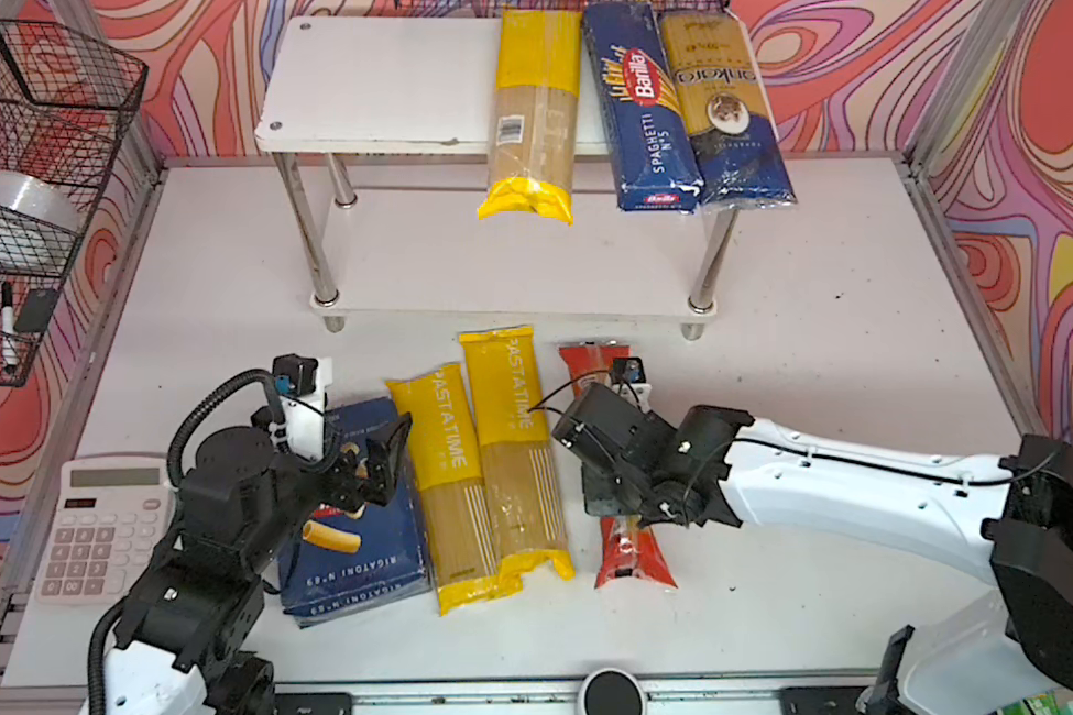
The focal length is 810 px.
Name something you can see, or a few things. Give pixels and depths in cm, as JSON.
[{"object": "yellow spaghetti bag barcode", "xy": [533, 160], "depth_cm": 70.9}, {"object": "blue Barilla spaghetti box", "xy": [657, 168], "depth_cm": 69.0}, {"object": "blue clear spaghetti bag", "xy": [741, 164], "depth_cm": 70.6}, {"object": "white two-tier shelf", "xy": [389, 224], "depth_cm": 110.8}, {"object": "round black white sensor", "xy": [612, 702], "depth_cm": 72.4}]
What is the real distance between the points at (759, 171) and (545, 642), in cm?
50.8
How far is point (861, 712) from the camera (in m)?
0.75
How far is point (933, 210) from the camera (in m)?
1.25
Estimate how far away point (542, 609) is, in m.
0.82
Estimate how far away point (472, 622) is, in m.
0.82
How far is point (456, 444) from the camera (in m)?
0.91
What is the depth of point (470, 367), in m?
0.99
